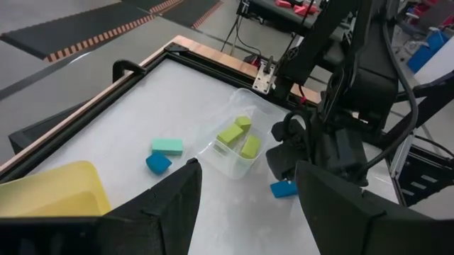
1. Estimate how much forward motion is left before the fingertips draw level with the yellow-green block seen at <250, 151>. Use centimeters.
34.1
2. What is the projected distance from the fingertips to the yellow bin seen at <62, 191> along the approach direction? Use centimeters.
20.3
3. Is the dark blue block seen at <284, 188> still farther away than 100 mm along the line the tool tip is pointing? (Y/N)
Y
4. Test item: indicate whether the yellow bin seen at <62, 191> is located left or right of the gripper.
left
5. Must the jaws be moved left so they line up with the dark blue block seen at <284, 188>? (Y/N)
N
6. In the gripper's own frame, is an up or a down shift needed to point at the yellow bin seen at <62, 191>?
down
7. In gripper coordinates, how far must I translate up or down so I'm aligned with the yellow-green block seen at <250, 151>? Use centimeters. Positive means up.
-15.2
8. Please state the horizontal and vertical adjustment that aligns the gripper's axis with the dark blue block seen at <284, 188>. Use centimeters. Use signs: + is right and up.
(10.2, -21.8)
